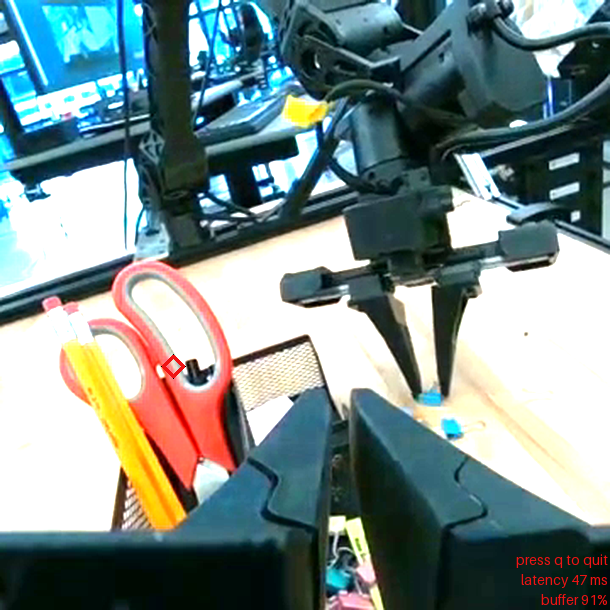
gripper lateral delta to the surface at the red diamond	left: 59 millimetres
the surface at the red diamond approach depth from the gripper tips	124 millimetres
